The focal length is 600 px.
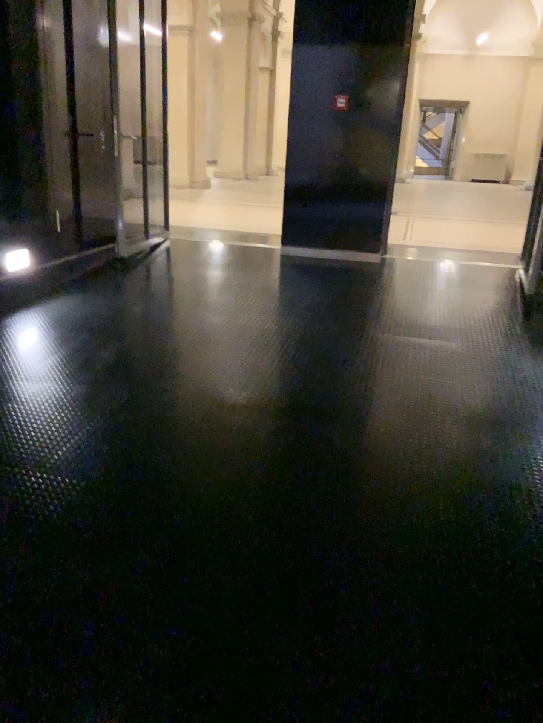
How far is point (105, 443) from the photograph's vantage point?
8.95 ft

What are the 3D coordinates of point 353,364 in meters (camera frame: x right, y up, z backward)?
(0.50, -0.07, -3.65)

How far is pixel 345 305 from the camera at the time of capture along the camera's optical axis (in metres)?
4.70

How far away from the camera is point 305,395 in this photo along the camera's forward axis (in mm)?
3256

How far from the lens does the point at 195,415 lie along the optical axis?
119 inches

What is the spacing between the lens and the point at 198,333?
4059mm

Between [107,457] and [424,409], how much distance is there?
5.29 ft

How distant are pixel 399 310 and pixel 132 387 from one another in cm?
230

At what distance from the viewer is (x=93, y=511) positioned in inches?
90.1

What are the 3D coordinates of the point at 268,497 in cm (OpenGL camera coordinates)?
(-1, -58, -242)

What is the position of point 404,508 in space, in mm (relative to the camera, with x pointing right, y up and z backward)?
(527, -610, -2367)

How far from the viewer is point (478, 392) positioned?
3387 mm

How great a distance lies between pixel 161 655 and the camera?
1.71m

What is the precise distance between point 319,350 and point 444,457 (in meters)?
1.30

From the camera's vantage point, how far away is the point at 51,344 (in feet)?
12.6
